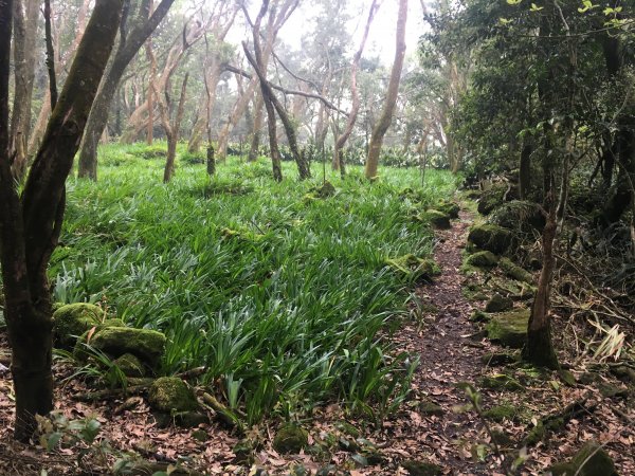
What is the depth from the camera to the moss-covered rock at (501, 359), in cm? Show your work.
Opposite edges: (481, 359), (518, 359)
True span parallel to the image plane ≈ 30.3 cm
Span in the image = 518 - 481 = 37 px
Focal length ≈ 500 px
Depth = focal length · true span / span in the image = 500 · 30.3 / 37 = 409.5 cm
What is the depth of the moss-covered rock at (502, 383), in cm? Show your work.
Opposite edges: (481, 384), (522, 386)
True span parallel to the image plane ≈ 30.9 cm
Span in the image = √((522 - 481)² + (386 - 384)²) = 41 px
Depth = focal length · true span / span in the image = 500 · 30.9 / 41 = 376.8 cm
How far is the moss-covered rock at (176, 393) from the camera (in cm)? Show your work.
Opposite edges: (147, 397), (196, 397)
True span parallel to the image plane ≈ 27.6 cm
Span in the image = 196 - 147 = 49 px
Depth = focal length · true span / span in the image = 500 · 27.6 / 49 = 281.6 cm
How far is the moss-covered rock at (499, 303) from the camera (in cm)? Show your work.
Opposite edges: (485, 305), (513, 301)
True span parallel to the image plane ≈ 27.8 cm
Span in the image = √((513 - 485)² + (305 - 301)²) = 28 px
Depth = focal length · true span / span in the image = 500 · 27.8 / 28 = 496.4 cm
